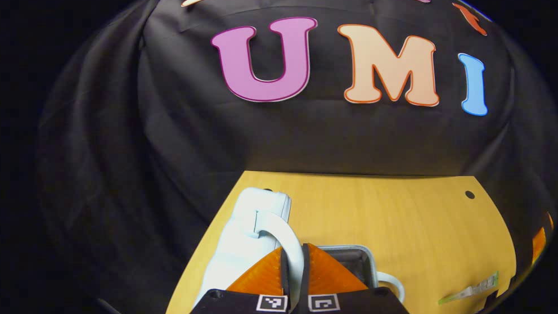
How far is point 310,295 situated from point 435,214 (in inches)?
19.58

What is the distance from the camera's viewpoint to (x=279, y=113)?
532 millimetres

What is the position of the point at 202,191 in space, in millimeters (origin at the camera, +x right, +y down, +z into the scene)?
(-391, 191, 841)

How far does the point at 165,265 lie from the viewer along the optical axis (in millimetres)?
598

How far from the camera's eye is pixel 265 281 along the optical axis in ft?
0.259

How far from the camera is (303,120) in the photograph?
1.743ft

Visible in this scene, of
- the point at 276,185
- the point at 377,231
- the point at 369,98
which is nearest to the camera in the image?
the point at 377,231

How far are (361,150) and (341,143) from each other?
0.076m

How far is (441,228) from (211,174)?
2.835 feet

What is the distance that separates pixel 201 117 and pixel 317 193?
484mm

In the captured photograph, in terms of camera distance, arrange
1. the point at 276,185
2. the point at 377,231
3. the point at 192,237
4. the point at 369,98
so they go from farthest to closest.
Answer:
the point at 192,237, the point at 276,185, the point at 369,98, the point at 377,231

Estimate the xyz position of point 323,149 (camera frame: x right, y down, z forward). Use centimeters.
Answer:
(14.6, -3.0, 58.3)

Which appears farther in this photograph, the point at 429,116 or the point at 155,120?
the point at 155,120

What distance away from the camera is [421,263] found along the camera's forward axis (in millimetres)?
225

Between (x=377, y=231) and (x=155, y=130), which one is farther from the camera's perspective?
(x=155, y=130)

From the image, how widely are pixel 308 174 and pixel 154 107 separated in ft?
2.227

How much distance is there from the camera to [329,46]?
1.225 ft

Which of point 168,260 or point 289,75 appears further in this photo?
point 168,260

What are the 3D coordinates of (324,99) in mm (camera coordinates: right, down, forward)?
(126, -188, 475)

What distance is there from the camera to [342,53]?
376 millimetres

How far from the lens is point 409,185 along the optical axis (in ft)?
1.496

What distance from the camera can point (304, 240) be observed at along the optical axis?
366mm

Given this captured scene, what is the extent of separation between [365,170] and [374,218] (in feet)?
0.843
